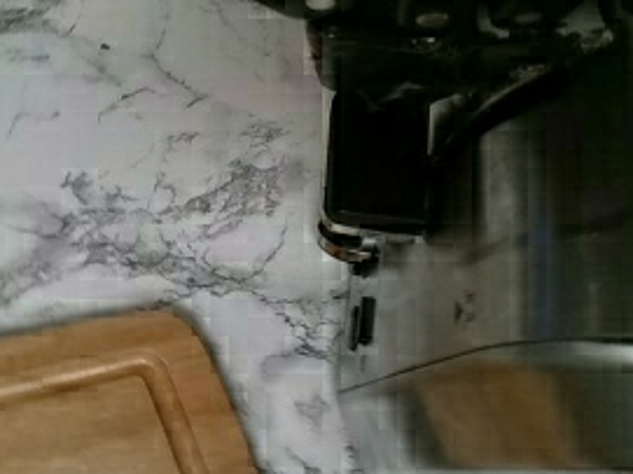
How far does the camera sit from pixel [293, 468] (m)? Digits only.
0.28
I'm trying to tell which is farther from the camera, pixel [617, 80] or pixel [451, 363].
pixel [451, 363]
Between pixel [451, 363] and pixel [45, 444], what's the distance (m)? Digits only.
0.16
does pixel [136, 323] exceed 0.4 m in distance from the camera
Nope
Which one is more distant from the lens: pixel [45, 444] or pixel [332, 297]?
pixel [332, 297]
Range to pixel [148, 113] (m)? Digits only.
0.31
